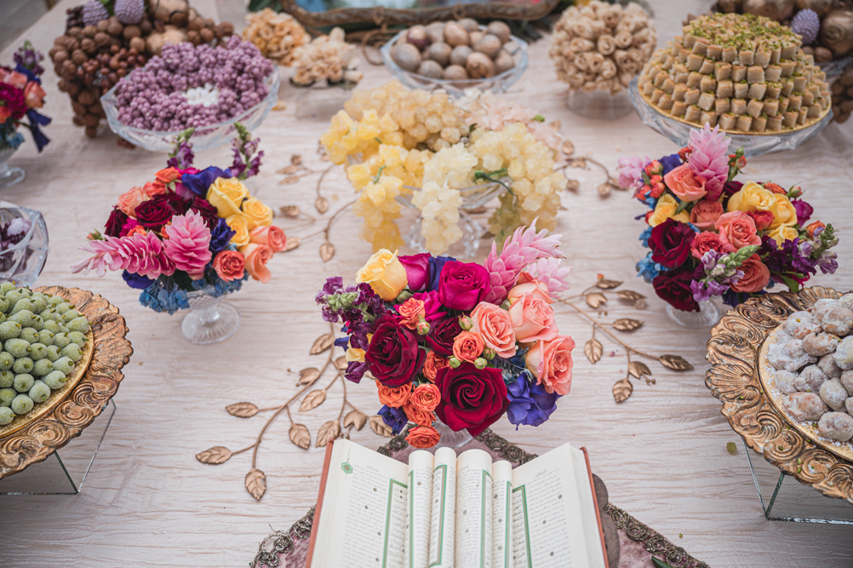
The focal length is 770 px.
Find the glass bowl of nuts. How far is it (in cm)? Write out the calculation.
Location: (456, 57)
Opposite edges: (380, 52), (526, 57)
Apparent size = √((526 - 380)² + (57 - 52)²) = 146 px
True size ≈ 26.0 cm
Depth = focal length · true size / apparent size = 770 · 26.0 / 146 = 137.1 cm
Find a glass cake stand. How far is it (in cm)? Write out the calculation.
Location: (737, 139)
Opposite edges: (636, 111), (814, 135)
Apparent size = √((814 - 636)² + (135 - 111)²) = 180 px
True size ≈ 25.8 cm
Depth = focal length · true size / apparent size = 770 · 25.8 / 180 = 110.4 cm
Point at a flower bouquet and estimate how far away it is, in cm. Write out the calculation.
Location: (457, 337)
Opposite edges: (337, 342), (569, 337)
Apparent size = √((569 - 337)² + (342 - 337)²) = 232 px
True size ≈ 23.6 cm
Depth = focal length · true size / apparent size = 770 · 23.6 / 232 = 78.3 cm
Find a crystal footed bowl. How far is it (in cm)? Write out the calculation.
Location: (199, 132)
Opposite edges: (112, 130), (268, 113)
Apparent size = √((268 - 112)² + (130 - 113)²) = 157 px
True size ≈ 24.6 cm
Depth = focal length · true size / apparent size = 770 · 24.6 / 157 = 120.6 cm
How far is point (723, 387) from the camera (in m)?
0.804
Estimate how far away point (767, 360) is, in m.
0.819
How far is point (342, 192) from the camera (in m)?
1.264
